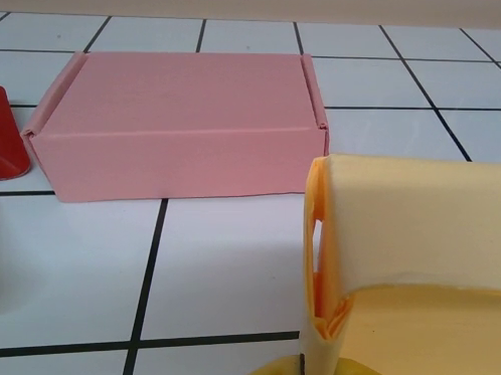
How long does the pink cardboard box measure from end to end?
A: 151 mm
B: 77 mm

A

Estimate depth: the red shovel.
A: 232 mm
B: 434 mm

A

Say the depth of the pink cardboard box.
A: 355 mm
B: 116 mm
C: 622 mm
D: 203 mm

D

